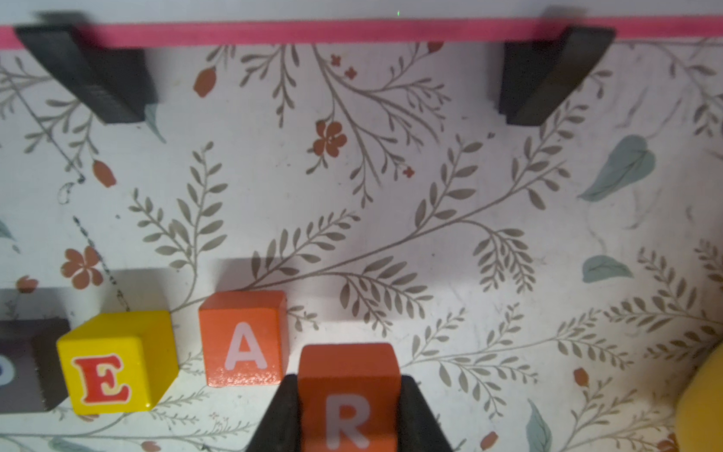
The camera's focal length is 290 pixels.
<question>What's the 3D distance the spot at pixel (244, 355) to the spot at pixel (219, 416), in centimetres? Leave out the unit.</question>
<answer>4.4</answer>
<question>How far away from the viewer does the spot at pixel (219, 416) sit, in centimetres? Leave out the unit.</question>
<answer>12.7</answer>
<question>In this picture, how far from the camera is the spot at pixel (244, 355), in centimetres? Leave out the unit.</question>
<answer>10.7</answer>
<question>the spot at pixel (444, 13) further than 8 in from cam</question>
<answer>No</answer>
